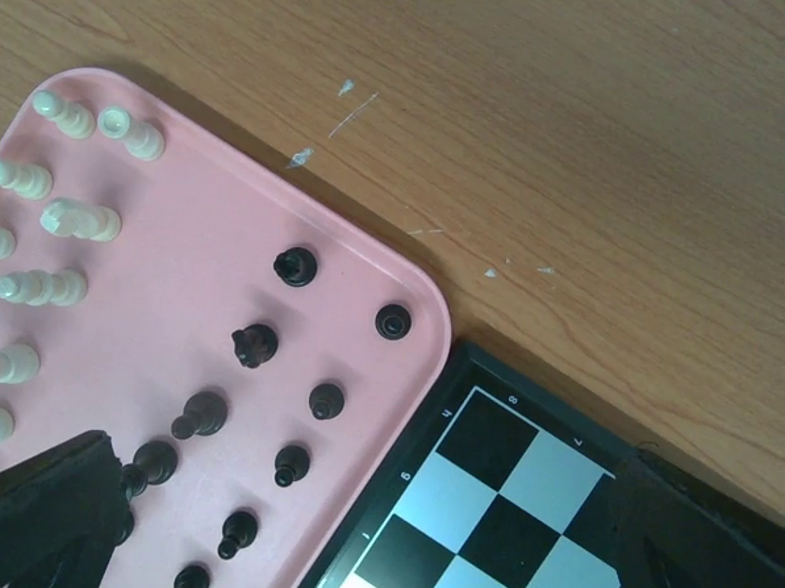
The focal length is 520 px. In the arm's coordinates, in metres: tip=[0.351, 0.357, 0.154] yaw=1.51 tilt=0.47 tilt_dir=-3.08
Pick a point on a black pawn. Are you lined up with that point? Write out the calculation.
Black pawn: at (292, 459)
Spot straight below the gripper: (390, 370)
Error right in the image ≈ -0.043 m
Error up in the image ≈ -0.040 m
Image right, in the arm's axes = (cos(yaw), sin(yaw)) = (cos(1.51), sin(1.51)) = (0.061, 0.998)
Image up, in the arm's axes = (-sin(yaw), cos(yaw)) = (-0.998, 0.061)
Move = error right × image right + error up × image up = -0.043 × (0.061, 0.998) + (-0.040) × (-0.998, 0.061) = (0.037, -0.045) m
New position = tip + move = (0.351, 0.357) + (0.037, -0.045) = (0.388, 0.312) m
Distance to move = √(0.037² + (-0.045)²) = 0.058 m
Lined up (within 0.02 m)? 0.058 ≥ 0.02, so no
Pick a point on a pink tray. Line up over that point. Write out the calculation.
Pink tray: at (187, 276)
Spot straight below the gripper: (390, 370)
Error right in the image ≈ -0.094 m
Error up in the image ≈ 0.041 m
Image right, in the arm's axes = (cos(yaw), sin(yaw)) = (cos(1.51), sin(1.51)) = (0.061, 0.998)
Image up, in the arm's axes = (-sin(yaw), cos(yaw)) = (-0.998, 0.061)
Move = error right × image right + error up × image up = -0.094 × (0.061, 0.998) + 0.041 × (-0.998, 0.061) = (-0.047, -0.091) m
New position = tip + move = (0.351, 0.357) + (-0.047, -0.091) = (0.304, 0.266) m
Distance to move = √((-0.047)² + (-0.091)²) = 0.102 m
Lined up before the move (within 0.02 m)? 0.102 ≥ 0.02, so no
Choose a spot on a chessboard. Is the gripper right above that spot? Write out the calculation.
Chessboard: at (483, 509)
Spot straight below the gripper: (390, 370)
Error right in the image ≈ 0.040 m
Error up in the image ≈ -0.057 m
Image right, in the arm's axes = (cos(yaw), sin(yaw)) = (cos(1.51), sin(1.51)) = (0.061, 0.998)
Image up, in the arm's axes = (-sin(yaw), cos(yaw)) = (-0.998, 0.061)
Move = error right × image right + error up × image up = 0.040 × (0.061, 0.998) + (-0.057) × (-0.998, 0.061) = (0.059, 0.036) m
New position = tip + move = (0.351, 0.357) + (0.059, 0.036) = (0.410, 0.393) m
Distance to move = √(0.059² + 0.036²) = 0.069 m
Lined up (within 0.02 m)? 0.069 ≥ 0.02, so no
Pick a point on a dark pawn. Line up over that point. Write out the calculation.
Dark pawn: at (204, 411)
Spot straight below the gripper: (390, 370)
Error right in the image ≈ -0.082 m
Error up in the image ≈ -0.018 m
Image right, in the arm's axes = (cos(yaw), sin(yaw)) = (cos(1.51), sin(1.51)) = (0.061, 0.998)
Image up, in the arm's axes = (-sin(yaw), cos(yaw)) = (-0.998, 0.061)
Move = error right × image right + error up × image up = -0.082 × (0.061, 0.998) + (-0.018) × (-0.998, 0.061) = (0.013, -0.083) m
New position = tip + move = (0.351, 0.357) + (0.013, -0.083) = (0.364, 0.274) m
Distance to move = √(0.013² + (-0.083)²) = 0.084 m
Lined up before the move (within 0.02 m)? 0.084 ≥ 0.02, so no
